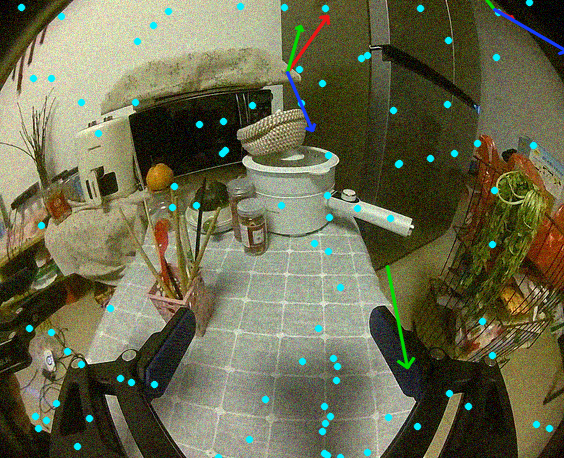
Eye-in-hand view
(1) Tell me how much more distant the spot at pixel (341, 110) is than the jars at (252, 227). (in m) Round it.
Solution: 0.13 meters
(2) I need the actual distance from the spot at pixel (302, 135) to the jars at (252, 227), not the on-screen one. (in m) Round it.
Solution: 0.25 meters
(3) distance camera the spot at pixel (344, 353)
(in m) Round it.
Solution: 0.30 meters
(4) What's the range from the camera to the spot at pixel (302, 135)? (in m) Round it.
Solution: 0.46 meters
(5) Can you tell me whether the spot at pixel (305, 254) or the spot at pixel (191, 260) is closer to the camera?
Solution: the spot at pixel (191, 260)
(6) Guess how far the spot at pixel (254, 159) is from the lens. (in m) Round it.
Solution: 0.50 meters
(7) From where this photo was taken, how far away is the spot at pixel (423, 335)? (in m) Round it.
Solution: 0.52 meters
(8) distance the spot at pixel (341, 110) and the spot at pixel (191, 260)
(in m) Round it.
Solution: 0.61 meters
